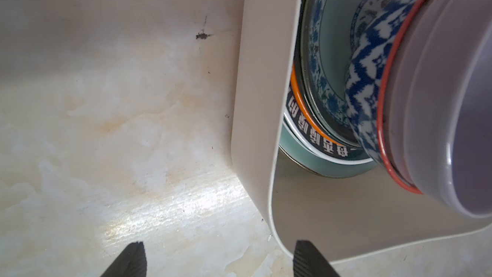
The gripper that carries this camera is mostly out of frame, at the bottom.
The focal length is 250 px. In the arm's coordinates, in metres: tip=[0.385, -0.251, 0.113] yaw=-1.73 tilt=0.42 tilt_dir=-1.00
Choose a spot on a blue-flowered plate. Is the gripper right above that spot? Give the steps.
Blue-flowered plate: pixel (332, 27)
Where the gripper would land: (170, 165)
Gap right in the image: about 0.105 m
Gap up in the image: about 0.093 m
Image right, in the arm's axes = (cos(yaw), sin(yaw)) = (cos(-1.73), sin(-1.73)) = (-0.159, -0.987)
Image up, in the arm's axes = (-sin(yaw), cos(yaw)) = (0.987, -0.159)
Move = gap right * image right + gap up * image up = 0.105 * (-0.159, -0.987) + 0.093 * (0.987, -0.159) = (0.075, -0.118) m
New position = tip + move = (0.385, -0.251) + (0.075, -0.118) = (0.460, -0.369) m
Length of the move = sqrt(0.075^2 + (-0.118)^2) = 0.140 m
Lined up (within 0.02 m)? 0.140 >= 0.02, so no
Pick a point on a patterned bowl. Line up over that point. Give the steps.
Patterned bowl: pixel (370, 65)
Where the gripper would land: (170, 165)
Gap right in the image: about 0.102 m
Gap up in the image: about 0.068 m
Image right, in the arm's axes = (cos(yaw), sin(yaw)) = (cos(-1.73), sin(-1.73)) = (-0.159, -0.987)
Image up, in the arm's axes = (-sin(yaw), cos(yaw)) = (0.987, -0.159)
Move = gap right * image right + gap up * image up = 0.102 * (-0.159, -0.987) + 0.068 * (0.987, -0.159) = (0.051, -0.111) m
New position = tip + move = (0.385, -0.251) + (0.051, -0.111) = (0.436, -0.362) m
Length of the move = sqrt(0.051^2 + (-0.111)^2) = 0.122 m
Already lined up (within 0.02 m)? 0.122 >= 0.02, so no
